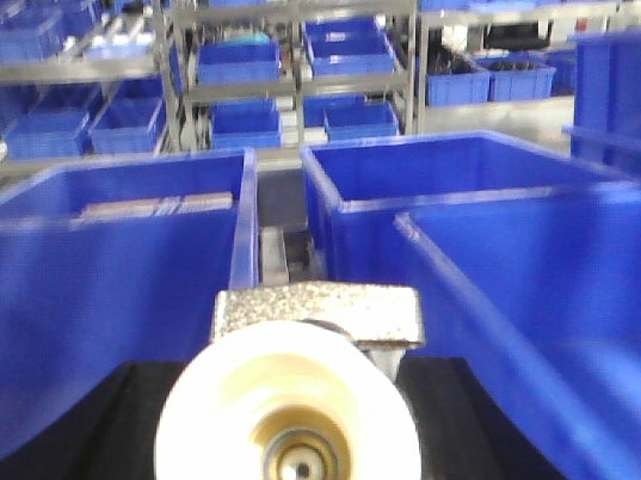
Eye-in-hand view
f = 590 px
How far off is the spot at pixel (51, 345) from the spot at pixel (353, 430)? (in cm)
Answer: 55.8
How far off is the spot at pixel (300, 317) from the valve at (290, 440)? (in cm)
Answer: 2.9
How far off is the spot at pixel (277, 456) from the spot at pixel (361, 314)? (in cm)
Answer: 3.3
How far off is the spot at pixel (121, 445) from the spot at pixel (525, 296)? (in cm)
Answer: 58.2
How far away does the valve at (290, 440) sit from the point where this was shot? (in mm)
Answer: 95
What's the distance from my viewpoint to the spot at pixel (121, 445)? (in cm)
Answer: 8.9
